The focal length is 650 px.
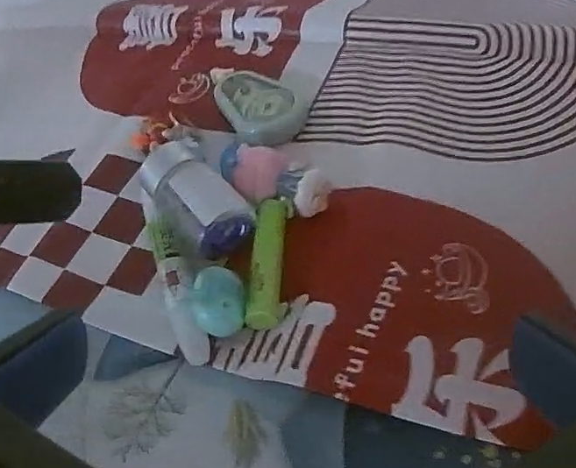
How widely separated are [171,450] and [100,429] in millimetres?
42

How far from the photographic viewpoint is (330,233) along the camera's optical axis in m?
0.365

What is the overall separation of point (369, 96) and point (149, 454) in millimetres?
268

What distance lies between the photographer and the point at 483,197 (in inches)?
14.17

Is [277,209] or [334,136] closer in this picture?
[277,209]

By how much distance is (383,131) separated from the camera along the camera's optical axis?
1.331 feet

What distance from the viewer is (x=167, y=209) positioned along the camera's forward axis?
37.3 centimetres

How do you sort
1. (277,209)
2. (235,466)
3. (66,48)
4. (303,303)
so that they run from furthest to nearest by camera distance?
(66,48)
(277,209)
(303,303)
(235,466)

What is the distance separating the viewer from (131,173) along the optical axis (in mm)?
440

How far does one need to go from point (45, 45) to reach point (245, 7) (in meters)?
0.215

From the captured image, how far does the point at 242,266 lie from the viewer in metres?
0.368

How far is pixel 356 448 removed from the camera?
29.0 centimetres

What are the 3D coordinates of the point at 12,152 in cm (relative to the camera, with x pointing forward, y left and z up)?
(49.4, 22.3, 6.2)

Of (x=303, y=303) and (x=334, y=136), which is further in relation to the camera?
(x=334, y=136)

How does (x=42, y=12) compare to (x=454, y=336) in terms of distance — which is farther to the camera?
(x=42, y=12)

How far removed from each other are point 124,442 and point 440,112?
0.275 m

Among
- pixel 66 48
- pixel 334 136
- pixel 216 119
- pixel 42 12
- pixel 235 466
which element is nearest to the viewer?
pixel 235 466

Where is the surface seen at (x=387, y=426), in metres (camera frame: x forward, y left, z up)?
(0.293, -0.046, -0.090)

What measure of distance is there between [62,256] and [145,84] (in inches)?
6.80

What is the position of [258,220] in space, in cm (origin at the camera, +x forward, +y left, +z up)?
(37.1, 1.7, 0.8)

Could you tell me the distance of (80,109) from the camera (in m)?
0.509

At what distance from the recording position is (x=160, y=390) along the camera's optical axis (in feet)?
1.083

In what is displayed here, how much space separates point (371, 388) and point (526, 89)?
0.751 ft
